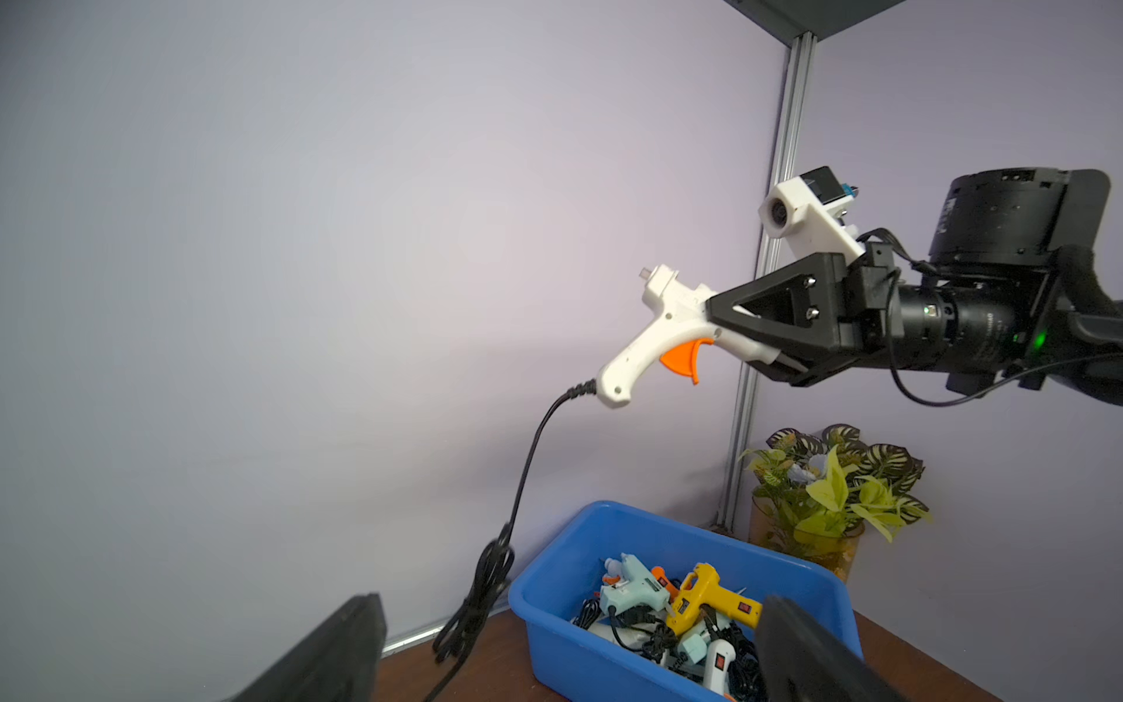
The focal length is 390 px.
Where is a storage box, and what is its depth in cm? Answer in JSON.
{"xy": [582, 666], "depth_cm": 46.1}
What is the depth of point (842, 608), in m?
0.494
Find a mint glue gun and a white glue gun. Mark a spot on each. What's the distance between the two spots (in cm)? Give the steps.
Mint glue gun: at (637, 588), depth ≈ 57.1 cm
White glue gun: at (672, 340), depth ≈ 27.8 cm
Offset in the image plane ≈ 31.1 cm
Depth offset = 57.1 - 27.8 = 29.3 cm
Total distance = √(offset in the image plane² + depth offset²) = √(31.1² + 29.3²) = 42.7 cm
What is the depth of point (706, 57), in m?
0.624
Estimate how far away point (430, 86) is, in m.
0.446
